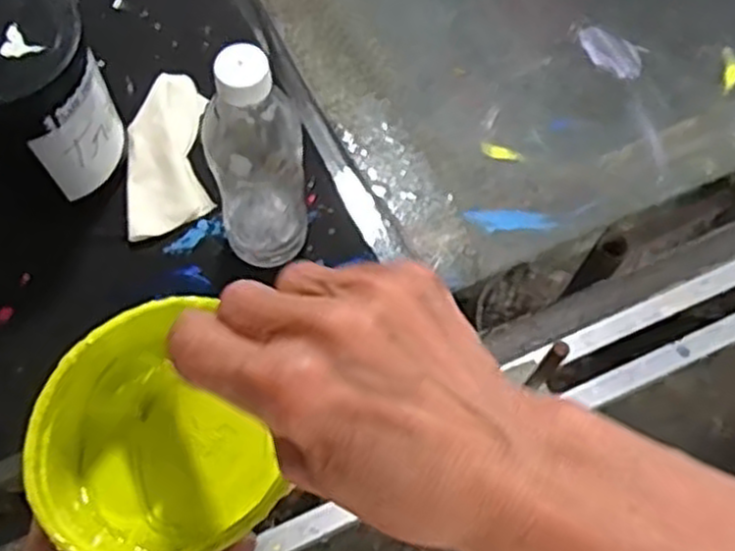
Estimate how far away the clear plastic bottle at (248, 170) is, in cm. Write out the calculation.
Edge pixels: (227, 46), (286, 265)
Actual span ~ 14.6 cm
Span in pixels = sqrt((286 - 227)**2 + (265 - 46)**2) = 227 px
Focal length ~ 780 px
Distance = focal length * actual span / span in pixels = 780 * 14.6 / 227 = 50.2 cm
